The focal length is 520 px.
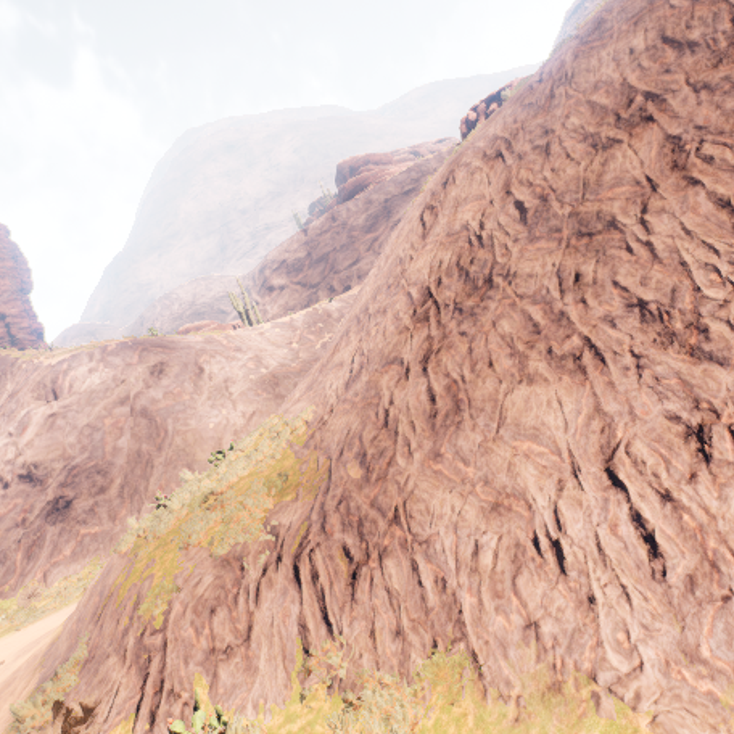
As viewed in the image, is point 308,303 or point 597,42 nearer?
point 597,42

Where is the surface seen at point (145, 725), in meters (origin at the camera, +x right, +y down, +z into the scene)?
(-2.78, 4.42, 6.77)

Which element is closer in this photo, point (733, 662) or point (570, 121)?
point (733, 662)

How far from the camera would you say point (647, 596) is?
486 cm

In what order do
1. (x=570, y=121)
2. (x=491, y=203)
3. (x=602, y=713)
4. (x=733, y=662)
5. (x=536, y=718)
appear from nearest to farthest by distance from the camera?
(x=733, y=662)
(x=602, y=713)
(x=536, y=718)
(x=570, y=121)
(x=491, y=203)

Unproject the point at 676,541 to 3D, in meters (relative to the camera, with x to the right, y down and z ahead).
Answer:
(2.76, 1.53, 4.93)

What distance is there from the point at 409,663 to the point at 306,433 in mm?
5118

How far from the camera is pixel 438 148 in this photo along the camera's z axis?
63.0 m

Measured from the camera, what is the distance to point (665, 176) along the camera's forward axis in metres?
6.81

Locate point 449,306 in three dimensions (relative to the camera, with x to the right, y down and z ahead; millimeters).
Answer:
(1409, -1076, 8883)

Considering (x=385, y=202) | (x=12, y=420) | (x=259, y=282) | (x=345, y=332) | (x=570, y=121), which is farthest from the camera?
(x=259, y=282)

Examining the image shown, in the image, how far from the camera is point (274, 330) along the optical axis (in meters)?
35.0

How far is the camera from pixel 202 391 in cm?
2615

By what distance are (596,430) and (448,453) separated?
75.4 inches

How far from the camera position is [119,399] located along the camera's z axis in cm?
2484

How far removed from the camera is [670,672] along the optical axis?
178 inches

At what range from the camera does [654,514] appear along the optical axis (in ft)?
16.9

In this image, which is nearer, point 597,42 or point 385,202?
point 597,42

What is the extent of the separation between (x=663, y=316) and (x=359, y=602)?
197 inches

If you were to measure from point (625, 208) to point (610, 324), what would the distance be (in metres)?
1.88

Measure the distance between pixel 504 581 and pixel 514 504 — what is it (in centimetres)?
82

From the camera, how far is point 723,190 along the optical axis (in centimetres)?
617

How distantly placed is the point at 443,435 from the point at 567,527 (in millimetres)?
2084
